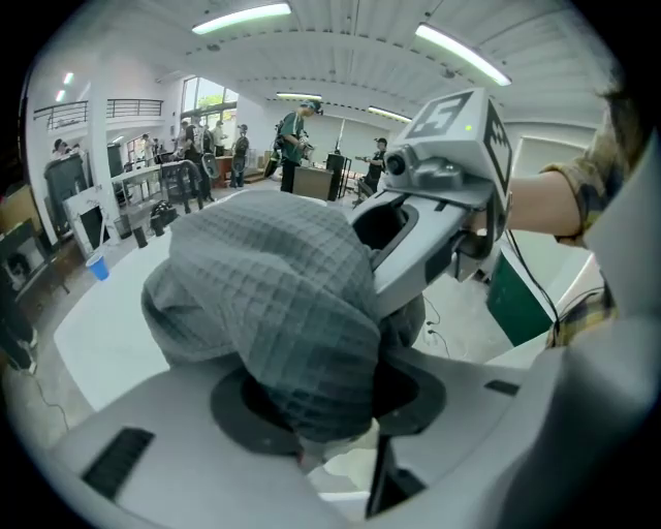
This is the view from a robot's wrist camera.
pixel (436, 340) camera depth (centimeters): 95
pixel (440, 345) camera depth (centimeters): 92
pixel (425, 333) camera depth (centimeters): 100
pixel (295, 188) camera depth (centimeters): 184
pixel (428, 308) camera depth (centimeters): 120
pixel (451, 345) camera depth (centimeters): 92
